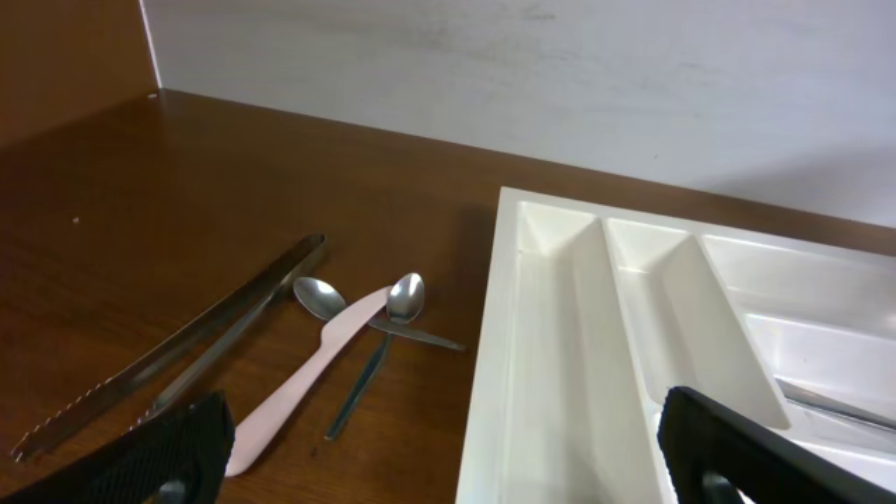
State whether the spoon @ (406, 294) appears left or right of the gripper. Left.
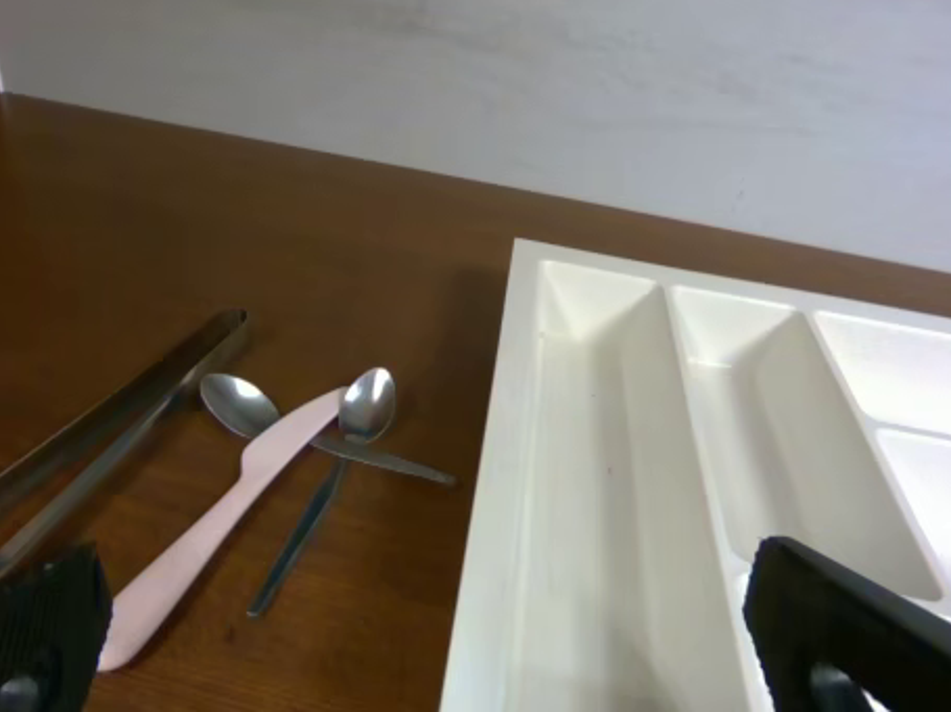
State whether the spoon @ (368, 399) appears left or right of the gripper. Left.
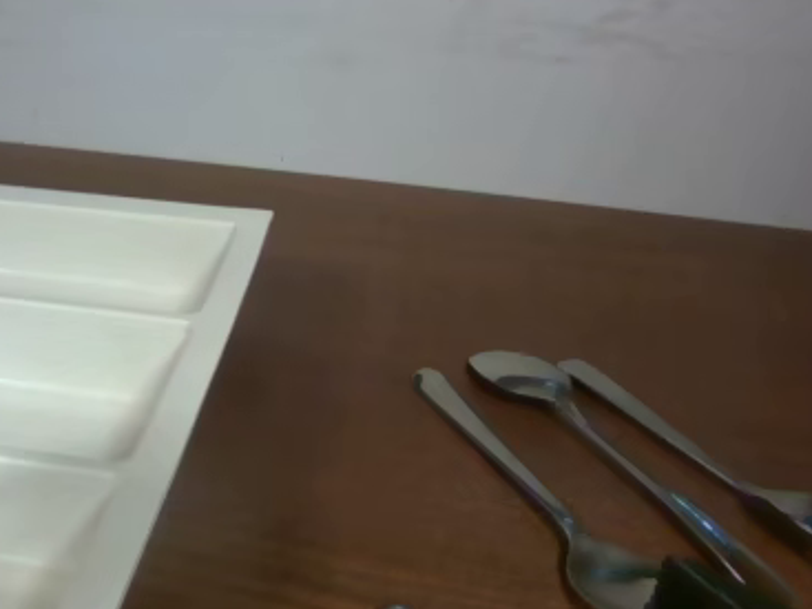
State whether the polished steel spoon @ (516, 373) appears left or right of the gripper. Right.
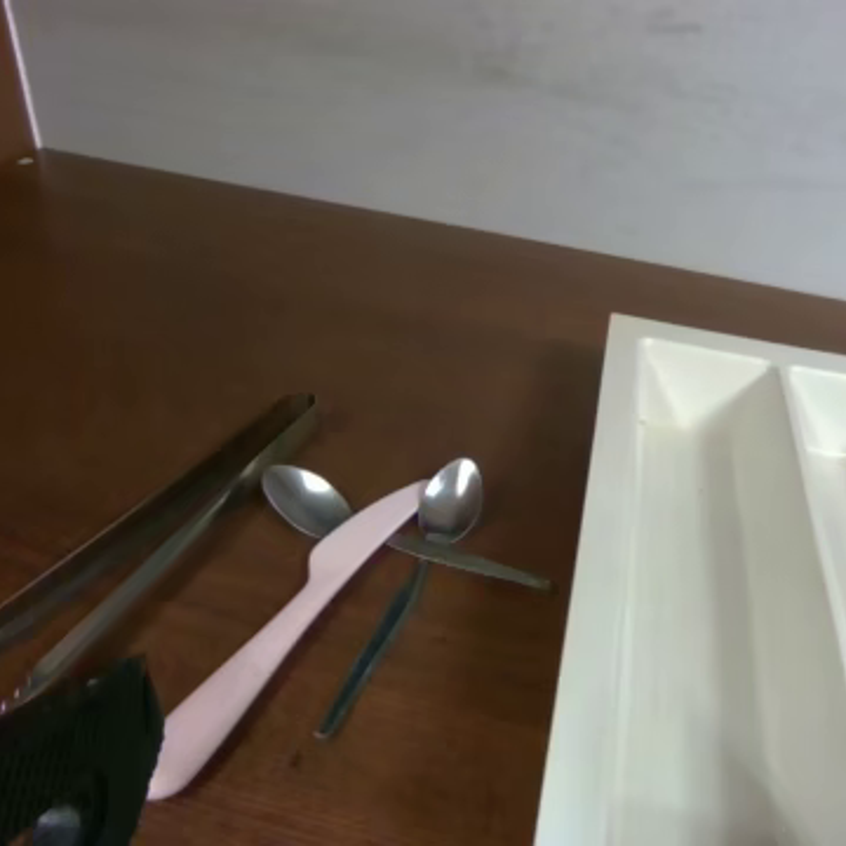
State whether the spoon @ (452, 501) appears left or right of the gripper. Left.
